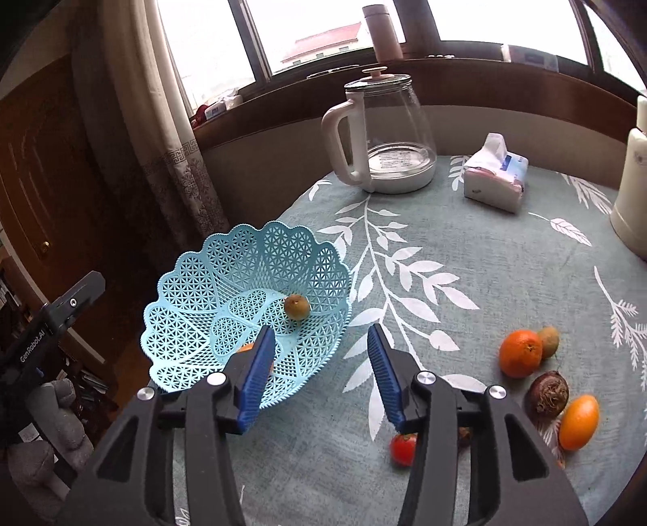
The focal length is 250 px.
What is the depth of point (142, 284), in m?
1.413
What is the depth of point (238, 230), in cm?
28.8
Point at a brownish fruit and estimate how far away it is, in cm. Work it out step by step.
Pixel: (297, 307)
Opposite edges: (284, 307), (310, 307)
Size in pixels = 310 - 284 = 26 px
Actual size ≈ 2.6 cm
Distance from the camera = focal length * actual size / size in pixels = 250 * 2.6 / 26 = 25.0 cm
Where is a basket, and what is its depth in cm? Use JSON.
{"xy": [221, 293], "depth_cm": 28.7}
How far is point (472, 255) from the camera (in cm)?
24.4
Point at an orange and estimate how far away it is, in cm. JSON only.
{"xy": [520, 353], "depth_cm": 13.4}
